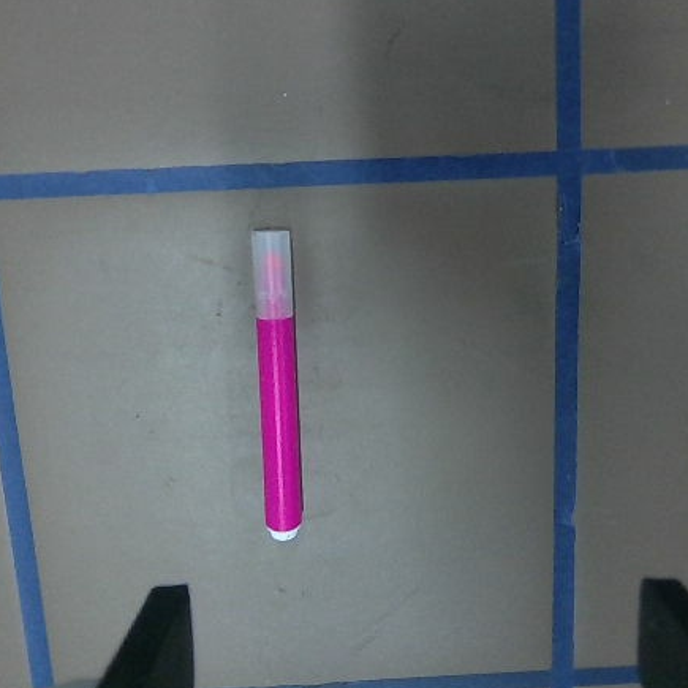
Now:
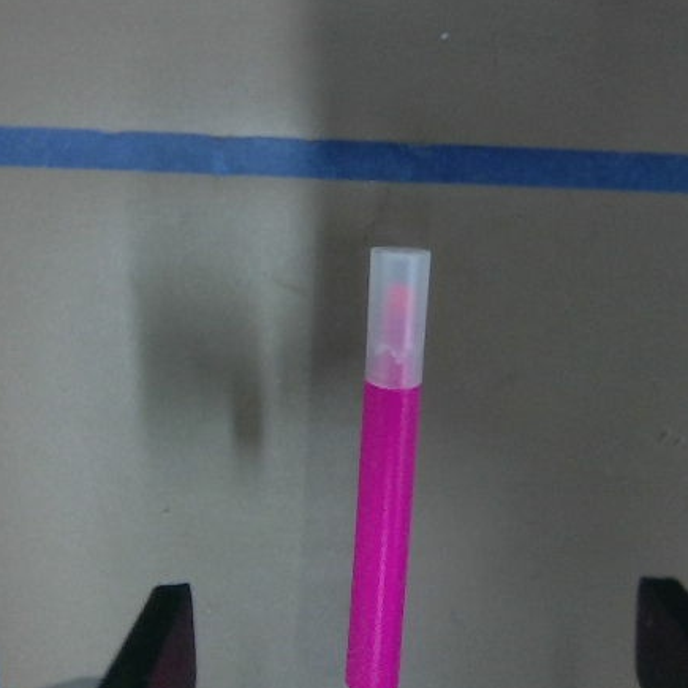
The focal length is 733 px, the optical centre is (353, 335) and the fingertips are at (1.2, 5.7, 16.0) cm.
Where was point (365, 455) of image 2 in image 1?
[261, 365]
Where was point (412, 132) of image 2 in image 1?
[273, 155]
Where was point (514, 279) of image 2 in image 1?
[348, 245]
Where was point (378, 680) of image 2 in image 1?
[285, 515]
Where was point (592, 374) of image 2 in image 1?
[409, 305]
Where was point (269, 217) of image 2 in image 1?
[186, 219]
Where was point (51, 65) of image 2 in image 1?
[41, 133]
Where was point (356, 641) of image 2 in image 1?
[269, 489]
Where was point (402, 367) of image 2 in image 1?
[276, 305]
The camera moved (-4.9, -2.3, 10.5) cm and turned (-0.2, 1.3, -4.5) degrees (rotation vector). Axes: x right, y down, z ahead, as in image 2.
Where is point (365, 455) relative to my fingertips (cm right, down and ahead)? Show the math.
Same point in image 1: (261, 365)
Lens distortion: small
With the camera's turn undone = (261, 365) rotated by (0.2, -1.3, 4.5) degrees = (242, 355)
Shift in x = 242 - 365 = -123 px
Pixels from centre = 242 - 353 = -111 px
Depth = (focal length * move right - pixels from centre * move ahead) / shift = (733 * (-4.9) - (-111) * 10.5) / (-123) = (-3591.7 - (-1165.5)) / (-123) = -2426.2 / (-123) = 19.7 cm
Right of the camera = (x - centre x) * depth / focal length = (365 - 353) * 19.7 / 733 = 0.3 cm
Down from the camera = (y - centre y) * depth / focal length = (455 - 335) * 19.7 / 733 = 3.2 cm
Offset = (right, down, depth) - fingertips = (0.3, 3.2, 19.7) - (1.2, 5.7, 16.0) = (-0.9, -2.5, 3.7) cm
Between the fingers? no
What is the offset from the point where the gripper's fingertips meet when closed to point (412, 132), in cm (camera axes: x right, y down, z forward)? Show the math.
Same point in image 1: (273, 155)
Lens distortion: small
With the camera's turn undone = (273, 155) rotated by (0.2, -1.3, 4.5) degrees = (271, 145)
Shift in x = 271 - 412 = -141 px
Pixels from centre = 271 - 353 = -82 px
Depth = (focal length * move right - pixels from centre * move ahead) / shift = (733 * (-4.9) - (-82) * 10.5) / (-141) = (-3591.7 - (-861)) / (-141) = -2730.7 / (-141) = 19.4 cm
Right of the camera = (x - centre x) * depth / focal length = (412 - 353) * 19.4 / 733 = 1.6 cm
Down from the camera = (y - centre y) * depth / focal length = (132 - 335) * 19.4 / 733 = -5.4 cm
Offset = (right, down, depth) - fingertips = (1.6, -5.4, 19.4) - (1.2, 5.7, 16.0) = (0.4, -11.1, 3.4) cm
Between the fingers? no
